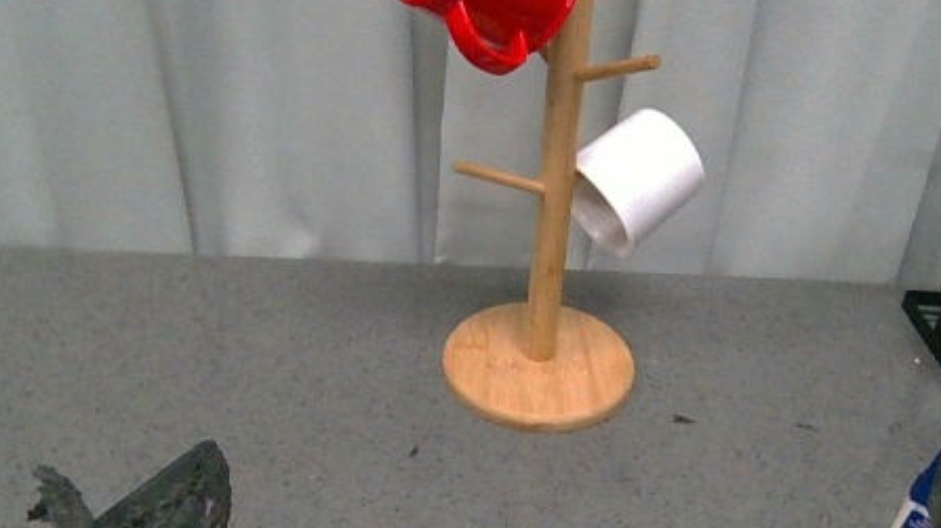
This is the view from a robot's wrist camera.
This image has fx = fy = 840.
what's the forward distance to the cup at column 638, row 171 from the fingertips along the gripper's pointing direction
Use inches.

Around 16 in

Tell me which way, left or right, the TCP should go for the cup at column 638, row 171.

Right

